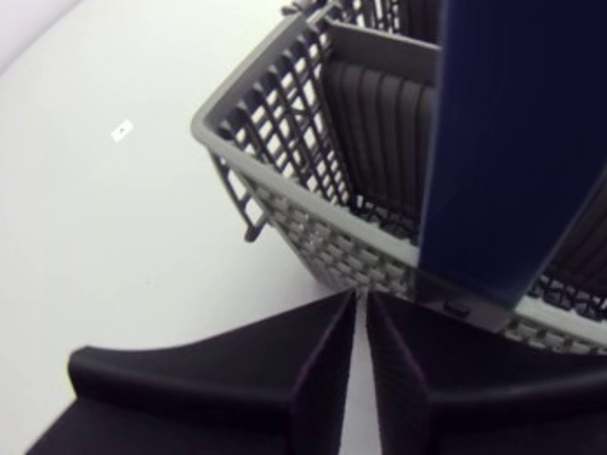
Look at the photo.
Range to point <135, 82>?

Around 12.2 inches

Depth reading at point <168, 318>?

Around 8.1 inches

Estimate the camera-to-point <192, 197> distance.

Around 9.3 inches

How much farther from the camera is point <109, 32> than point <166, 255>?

Around 6.1 inches

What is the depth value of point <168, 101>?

Around 11.2 inches

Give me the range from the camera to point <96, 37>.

Around 15.0 inches

